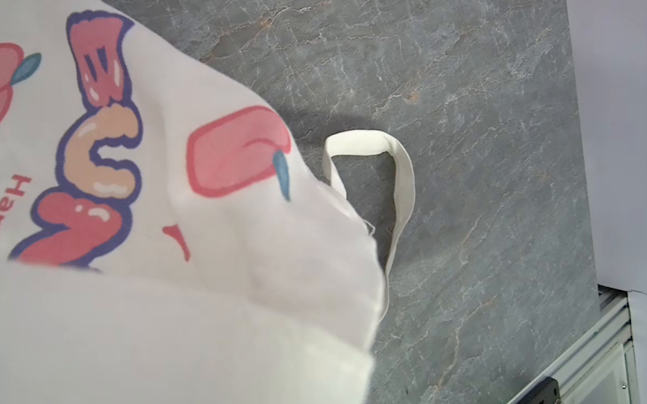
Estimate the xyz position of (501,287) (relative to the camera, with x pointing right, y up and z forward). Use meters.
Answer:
(0.223, -0.102, 0.529)

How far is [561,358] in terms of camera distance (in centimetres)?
62.1

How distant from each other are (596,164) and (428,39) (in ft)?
1.205

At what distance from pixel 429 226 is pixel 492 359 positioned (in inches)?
8.20

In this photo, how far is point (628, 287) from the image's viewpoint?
68.9 centimetres

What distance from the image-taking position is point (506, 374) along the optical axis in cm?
55.0

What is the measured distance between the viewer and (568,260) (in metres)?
0.611

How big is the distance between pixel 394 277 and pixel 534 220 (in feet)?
0.824

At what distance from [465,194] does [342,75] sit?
216mm

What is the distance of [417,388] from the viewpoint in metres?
0.456

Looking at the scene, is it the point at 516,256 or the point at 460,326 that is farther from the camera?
the point at 516,256

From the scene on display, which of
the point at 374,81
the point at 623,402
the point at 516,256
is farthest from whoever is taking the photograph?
the point at 623,402

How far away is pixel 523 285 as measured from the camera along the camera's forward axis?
55.4cm

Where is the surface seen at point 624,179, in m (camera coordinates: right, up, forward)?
(0.422, 0.033, 0.613)

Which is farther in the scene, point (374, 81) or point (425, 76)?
point (425, 76)

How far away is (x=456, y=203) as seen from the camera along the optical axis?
466mm

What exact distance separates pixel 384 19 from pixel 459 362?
0.390 meters

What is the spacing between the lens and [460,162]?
46.5cm

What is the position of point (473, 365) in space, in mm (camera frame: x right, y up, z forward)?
(181, -191, 510)

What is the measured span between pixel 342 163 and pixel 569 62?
41.0 centimetres

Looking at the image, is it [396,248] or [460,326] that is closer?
[396,248]

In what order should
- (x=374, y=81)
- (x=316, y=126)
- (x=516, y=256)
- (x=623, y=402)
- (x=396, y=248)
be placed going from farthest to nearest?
(x=623, y=402)
(x=516, y=256)
(x=396, y=248)
(x=374, y=81)
(x=316, y=126)

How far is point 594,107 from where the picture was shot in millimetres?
594
